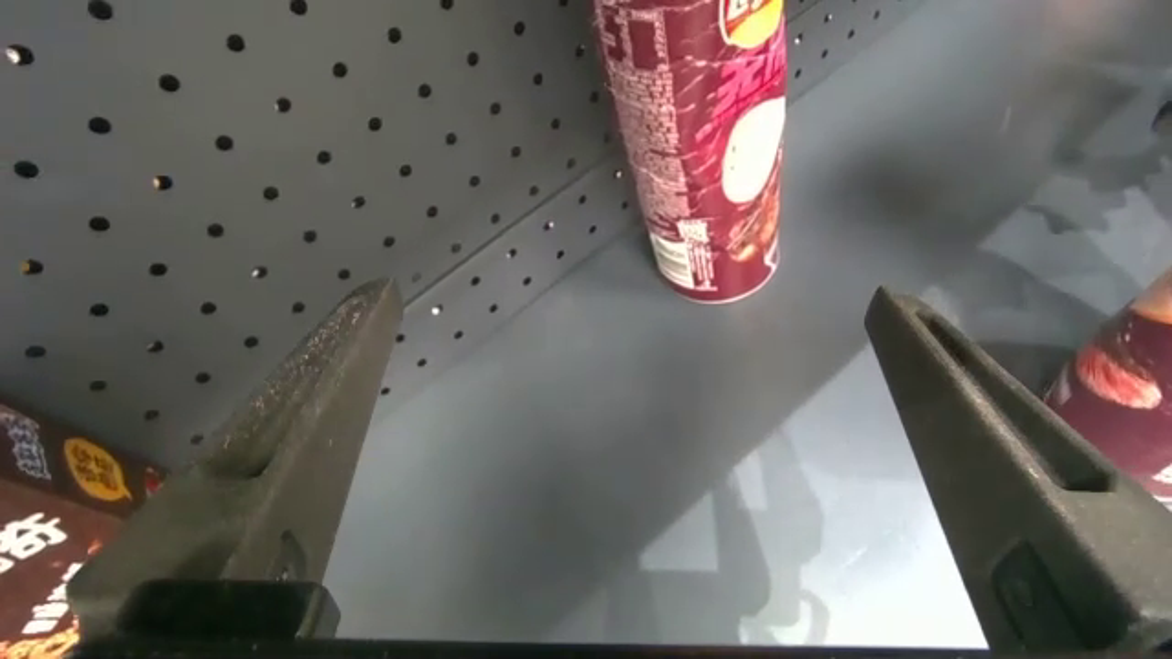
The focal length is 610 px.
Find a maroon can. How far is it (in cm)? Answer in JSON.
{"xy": [693, 52], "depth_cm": 21.0}
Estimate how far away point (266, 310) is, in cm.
26.4
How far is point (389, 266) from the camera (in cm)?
28.7
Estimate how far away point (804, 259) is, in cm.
32.8
